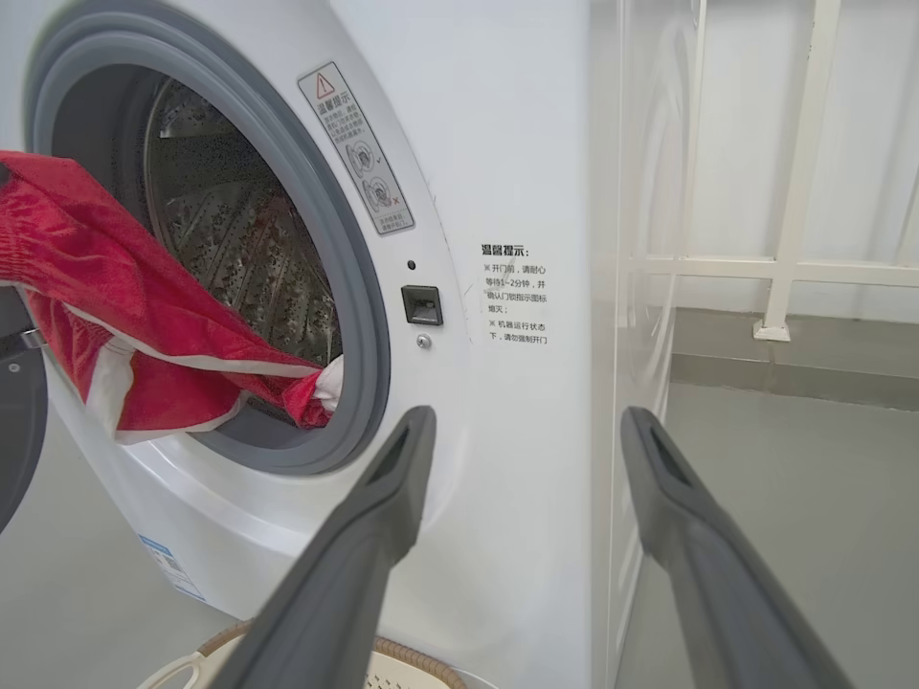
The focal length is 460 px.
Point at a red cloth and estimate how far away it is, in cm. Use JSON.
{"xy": [163, 355], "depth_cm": 29.4}
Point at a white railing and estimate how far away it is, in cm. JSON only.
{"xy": [784, 269], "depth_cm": 91.5}
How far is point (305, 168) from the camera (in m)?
0.240
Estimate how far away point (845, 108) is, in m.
0.808
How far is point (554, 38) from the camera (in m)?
0.156
